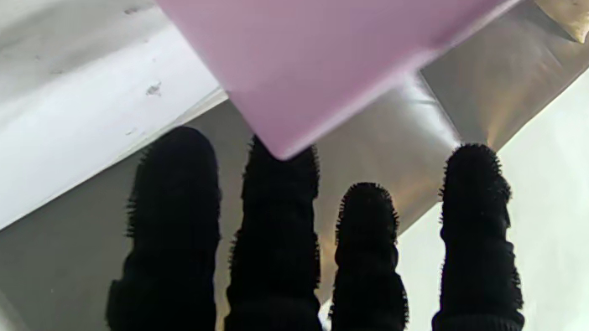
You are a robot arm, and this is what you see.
Along the camera's viewing axis, pixel 126,116 is 27.1 cm out.
The distance between the lens and pixel 151,127 is 32.5 cm.
Between pixel 440,154 and pixel 24,231, the one that lies farther from the camera is pixel 440,154.
